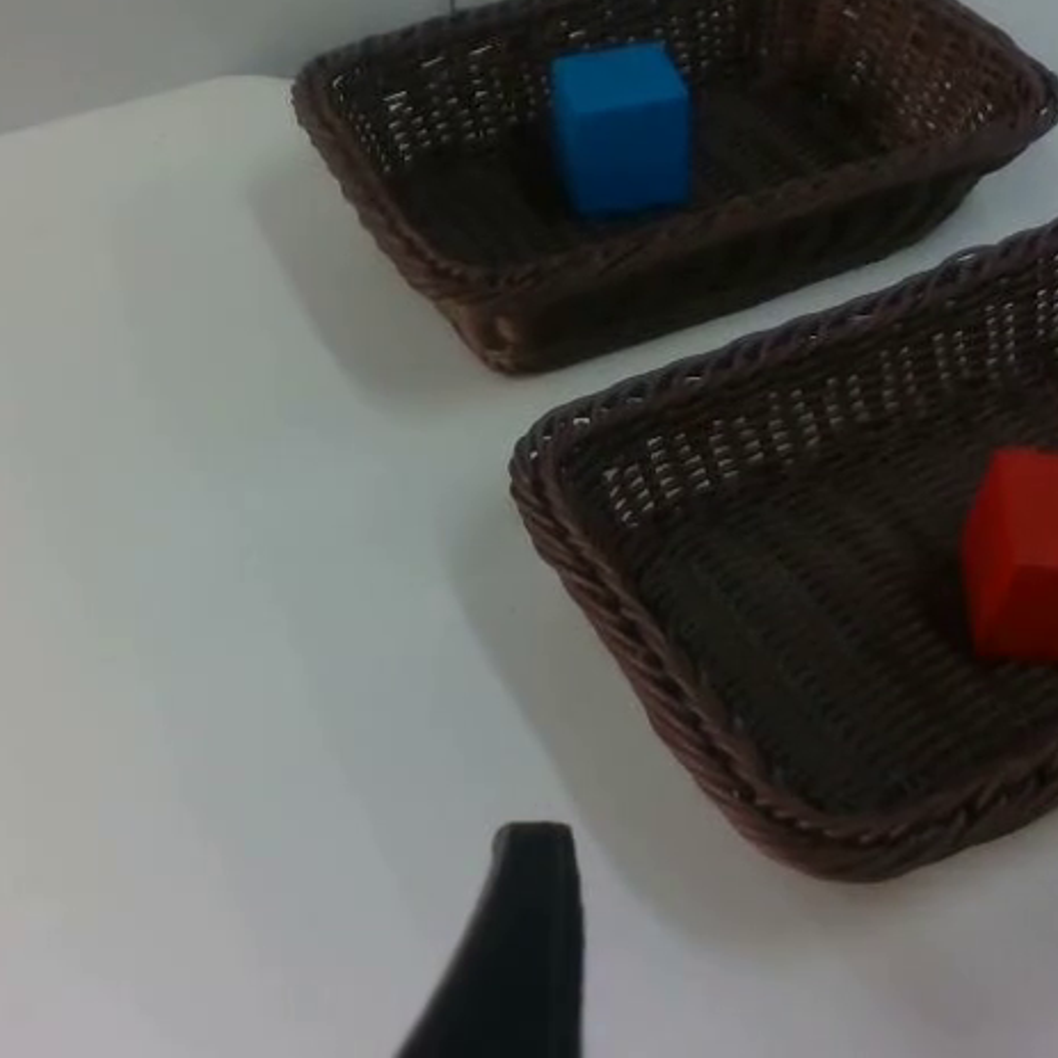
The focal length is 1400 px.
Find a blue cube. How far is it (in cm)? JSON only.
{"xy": [624, 108], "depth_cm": 58.4}
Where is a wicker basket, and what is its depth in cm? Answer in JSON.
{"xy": [858, 99], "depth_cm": 66.8}
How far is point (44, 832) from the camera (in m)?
0.45
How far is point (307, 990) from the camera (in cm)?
41.5
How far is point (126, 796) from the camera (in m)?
0.46
